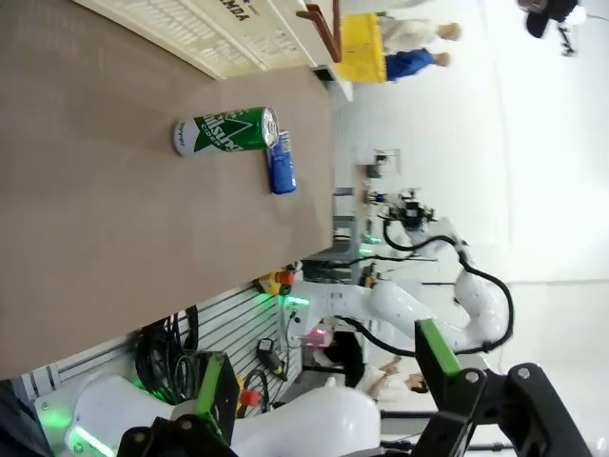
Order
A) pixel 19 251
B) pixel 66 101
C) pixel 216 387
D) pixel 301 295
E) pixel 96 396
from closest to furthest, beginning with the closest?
1. pixel 216 387
2. pixel 19 251
3. pixel 66 101
4. pixel 96 396
5. pixel 301 295

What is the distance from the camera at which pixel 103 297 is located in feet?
1.03

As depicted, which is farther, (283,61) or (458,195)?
(458,195)

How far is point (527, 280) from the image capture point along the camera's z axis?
3808mm

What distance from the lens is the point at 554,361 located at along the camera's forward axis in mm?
3535

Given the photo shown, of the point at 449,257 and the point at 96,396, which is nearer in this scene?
the point at 96,396

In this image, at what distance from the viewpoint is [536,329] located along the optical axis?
145.64 inches

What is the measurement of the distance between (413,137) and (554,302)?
2947 millimetres

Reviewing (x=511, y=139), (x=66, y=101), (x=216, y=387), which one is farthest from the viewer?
(x=511, y=139)

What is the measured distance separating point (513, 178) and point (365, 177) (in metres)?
2.34

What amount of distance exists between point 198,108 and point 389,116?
4536mm

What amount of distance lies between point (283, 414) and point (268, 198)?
466 millimetres

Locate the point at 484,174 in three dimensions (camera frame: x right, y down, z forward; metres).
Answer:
(2.352, -0.787, 4.098)

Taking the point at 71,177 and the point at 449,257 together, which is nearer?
the point at 71,177

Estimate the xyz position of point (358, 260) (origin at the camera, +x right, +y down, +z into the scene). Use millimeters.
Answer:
(413, 211, 2749)

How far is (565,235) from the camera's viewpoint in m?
3.58

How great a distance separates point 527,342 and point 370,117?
3794mm

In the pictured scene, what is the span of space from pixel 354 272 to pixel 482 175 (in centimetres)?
256.6

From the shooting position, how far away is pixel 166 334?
54.0cm

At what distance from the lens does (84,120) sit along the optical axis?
0.28 m

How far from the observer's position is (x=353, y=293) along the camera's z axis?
1.09m

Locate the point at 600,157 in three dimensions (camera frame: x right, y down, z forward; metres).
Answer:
(3.930, -1.024, 3.298)

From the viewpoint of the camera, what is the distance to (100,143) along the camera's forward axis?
305 millimetres
